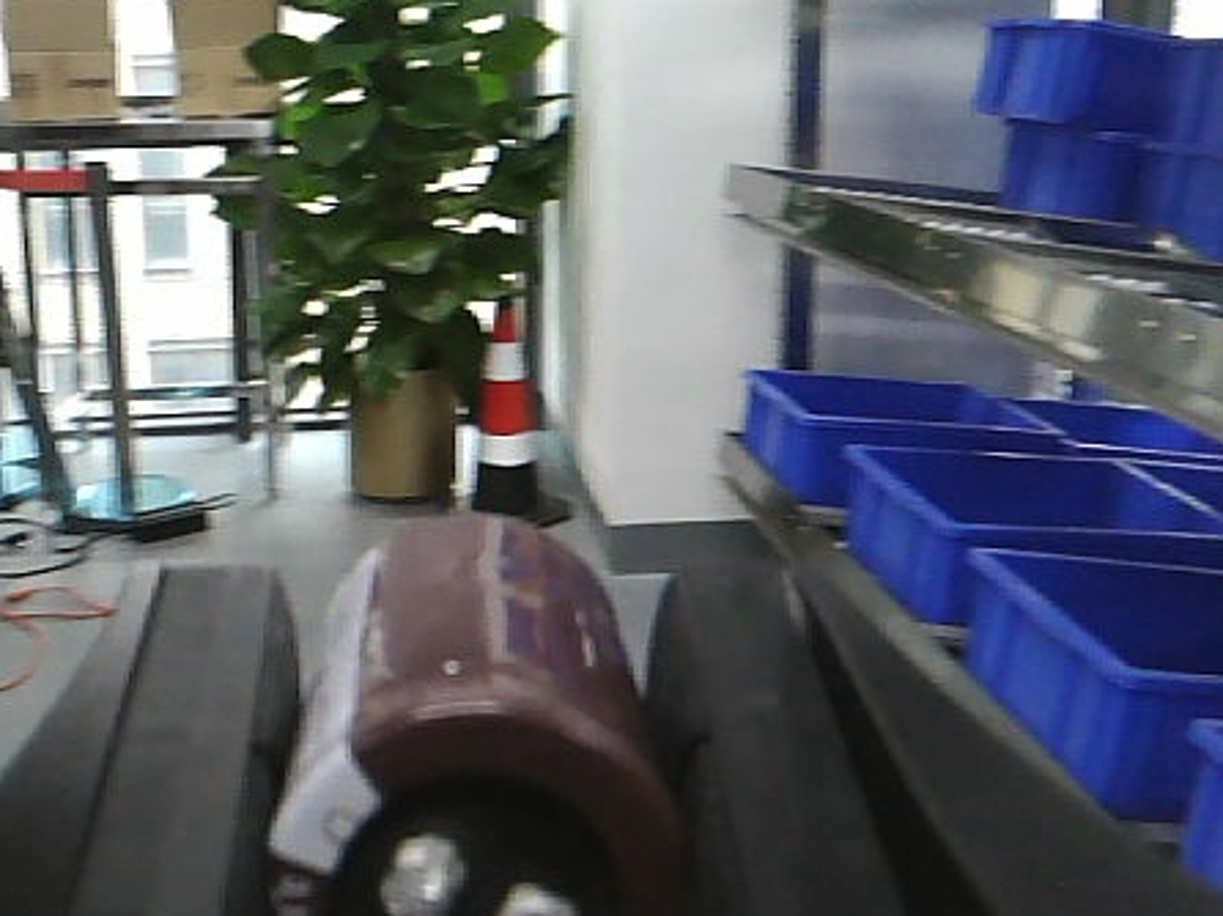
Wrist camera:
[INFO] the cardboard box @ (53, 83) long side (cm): 21
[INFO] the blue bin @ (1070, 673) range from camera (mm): 1451
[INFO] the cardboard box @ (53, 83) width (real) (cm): 14
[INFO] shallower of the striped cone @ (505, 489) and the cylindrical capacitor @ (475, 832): cylindrical capacitor
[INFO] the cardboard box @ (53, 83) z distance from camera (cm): 287
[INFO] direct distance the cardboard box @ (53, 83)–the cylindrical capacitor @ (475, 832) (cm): 296
